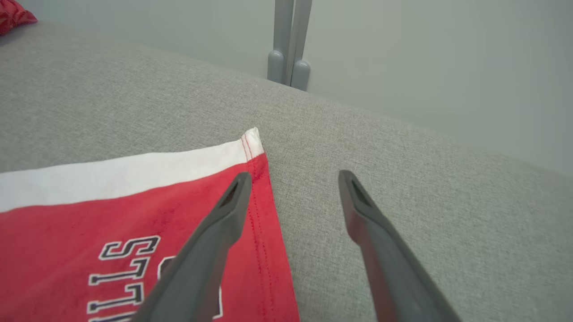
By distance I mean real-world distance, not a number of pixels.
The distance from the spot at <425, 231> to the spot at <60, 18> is 106.0cm.
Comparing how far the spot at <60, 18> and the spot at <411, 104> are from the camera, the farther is the spot at <60, 18>.
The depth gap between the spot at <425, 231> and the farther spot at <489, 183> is 4.2cm.
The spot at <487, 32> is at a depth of 37.0cm.
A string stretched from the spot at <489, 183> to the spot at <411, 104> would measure 35.6cm.
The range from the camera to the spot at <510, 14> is 34.0cm.
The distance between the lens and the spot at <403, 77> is 47.8cm.
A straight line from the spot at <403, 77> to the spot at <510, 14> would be 18.7cm long.
